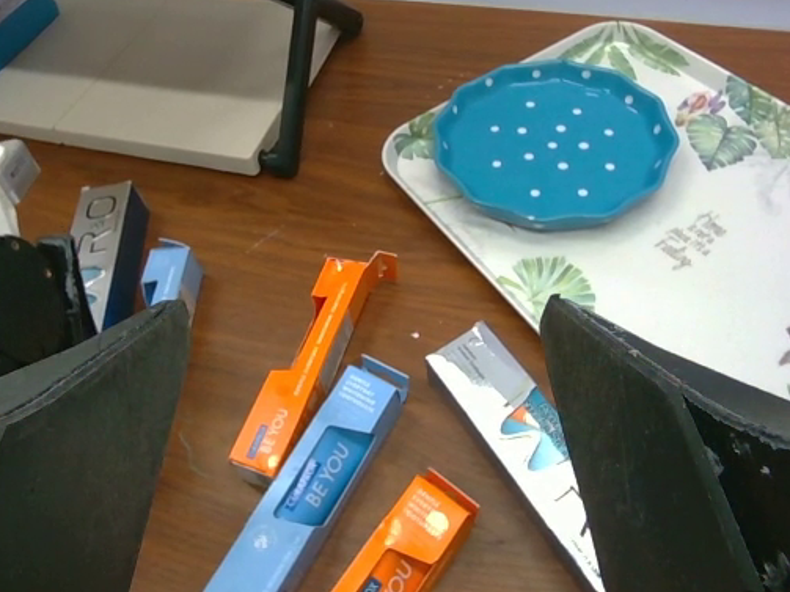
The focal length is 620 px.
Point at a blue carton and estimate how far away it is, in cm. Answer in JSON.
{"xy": [274, 550], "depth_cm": 34.2}
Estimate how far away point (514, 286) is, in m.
0.46
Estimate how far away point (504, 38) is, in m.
0.65
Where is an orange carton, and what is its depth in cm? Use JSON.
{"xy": [291, 393], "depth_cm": 39.5}
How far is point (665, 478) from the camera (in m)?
0.09
